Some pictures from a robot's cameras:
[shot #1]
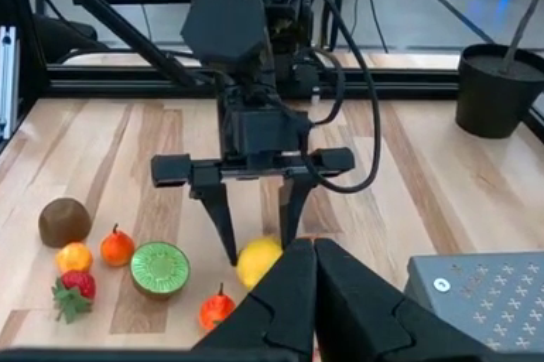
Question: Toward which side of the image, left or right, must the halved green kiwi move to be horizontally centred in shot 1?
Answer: Right

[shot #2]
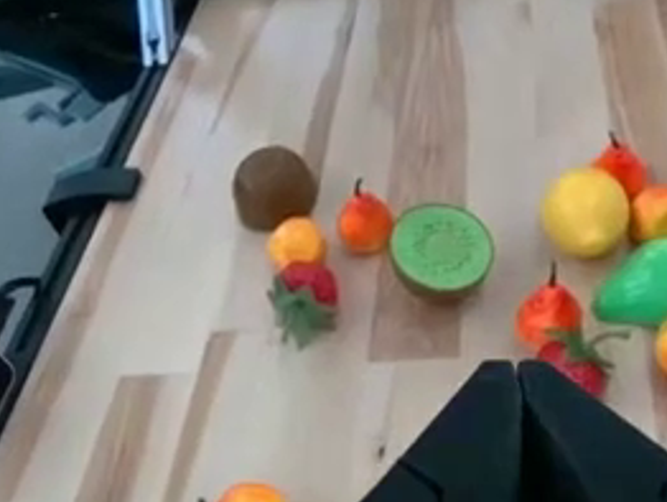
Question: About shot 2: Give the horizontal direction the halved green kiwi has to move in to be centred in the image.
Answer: Left

